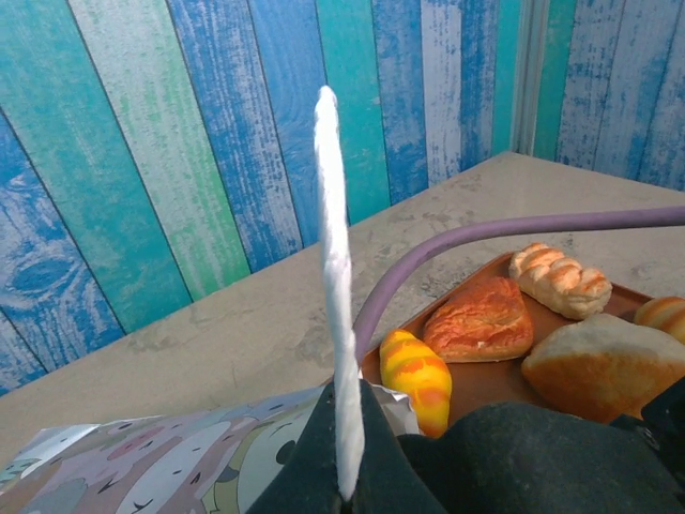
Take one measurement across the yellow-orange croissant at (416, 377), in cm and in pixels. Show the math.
Actual size ~ 9.7 cm
Opposite edges: (384, 339), (449, 415)
Size in pixels = sqrt((449 - 384)**2 + (415 - 339)**2) = 100 px
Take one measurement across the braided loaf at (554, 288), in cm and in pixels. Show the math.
Actual size ~ 6.3 cm
Opposite edges: (545, 306), (571, 257)
Size in pixels = sqrt((571 - 545)**2 + (306 - 257)**2) = 55 px
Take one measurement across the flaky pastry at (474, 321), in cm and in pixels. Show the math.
Actual size ~ 7.9 cm
Opposite edges: (464, 289), (488, 361)
Size in pixels = sqrt((488 - 464)**2 + (361 - 289)**2) = 76 px
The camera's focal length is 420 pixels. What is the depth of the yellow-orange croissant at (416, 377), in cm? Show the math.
Distance from the camera = focal length * actual size / size in pixels = 420 * 9.7 / 100 = 40.7 cm
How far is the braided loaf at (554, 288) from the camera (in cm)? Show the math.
Distance from the camera = focal length * actual size / size in pixels = 420 * 6.3 / 55 = 48.1 cm
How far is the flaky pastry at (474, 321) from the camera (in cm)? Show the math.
Distance from the camera = focal length * actual size / size in pixels = 420 * 7.9 / 76 = 43.7 cm
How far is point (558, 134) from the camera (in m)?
0.85
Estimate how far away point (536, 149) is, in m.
0.90
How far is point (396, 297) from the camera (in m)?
0.53
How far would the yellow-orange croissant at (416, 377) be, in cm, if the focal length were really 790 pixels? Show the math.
Distance from the camera = focal length * actual size / size in pixels = 790 * 9.7 / 100 = 76.6 cm
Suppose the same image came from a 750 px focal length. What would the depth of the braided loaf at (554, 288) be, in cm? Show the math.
Distance from the camera = focal length * actual size / size in pixels = 750 * 6.3 / 55 = 85.9 cm
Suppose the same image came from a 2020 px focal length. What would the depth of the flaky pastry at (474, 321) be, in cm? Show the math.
Distance from the camera = focal length * actual size / size in pixels = 2020 * 7.9 / 76 = 210.0 cm
